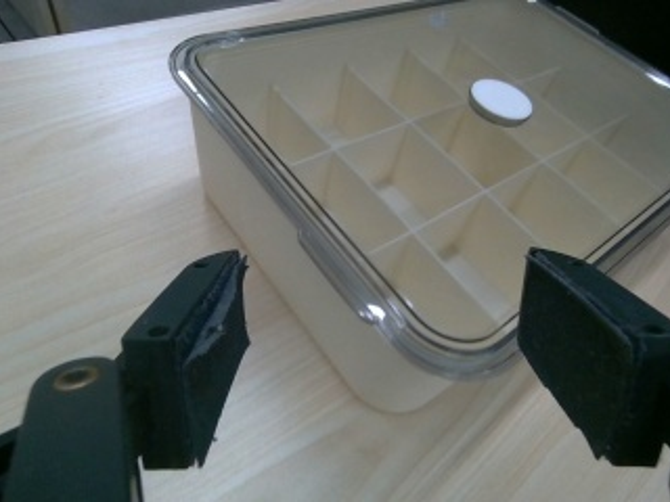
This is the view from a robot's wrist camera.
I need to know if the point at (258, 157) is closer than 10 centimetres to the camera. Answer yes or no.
no

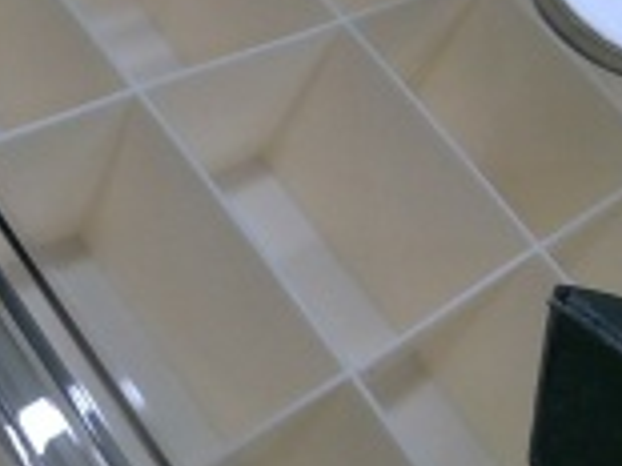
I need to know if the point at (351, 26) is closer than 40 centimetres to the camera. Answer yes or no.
yes

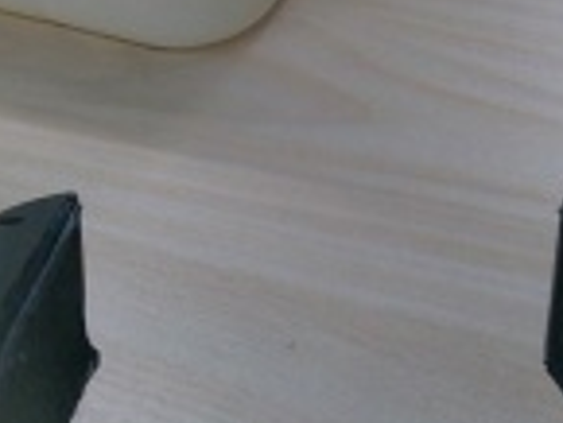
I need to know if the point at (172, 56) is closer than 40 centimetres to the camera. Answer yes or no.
yes

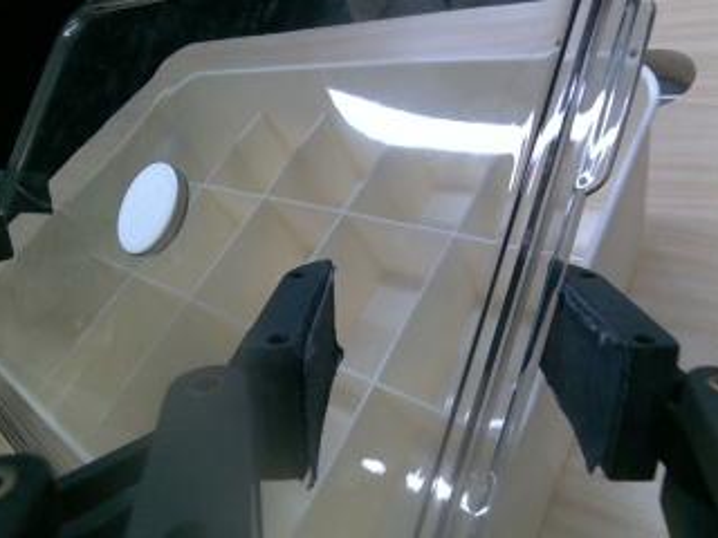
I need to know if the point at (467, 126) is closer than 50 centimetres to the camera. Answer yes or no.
yes

